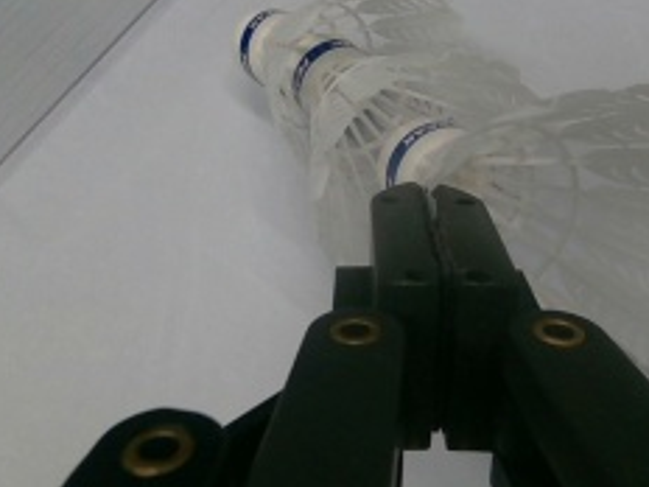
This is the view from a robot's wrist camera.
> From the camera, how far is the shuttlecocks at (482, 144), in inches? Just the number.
5.0
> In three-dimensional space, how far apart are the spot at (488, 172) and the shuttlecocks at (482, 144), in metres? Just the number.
0.006
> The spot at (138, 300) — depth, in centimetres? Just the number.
20.2
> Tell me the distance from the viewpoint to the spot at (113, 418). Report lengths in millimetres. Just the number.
187
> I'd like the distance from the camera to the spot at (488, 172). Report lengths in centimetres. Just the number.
13.0
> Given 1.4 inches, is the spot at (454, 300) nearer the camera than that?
No
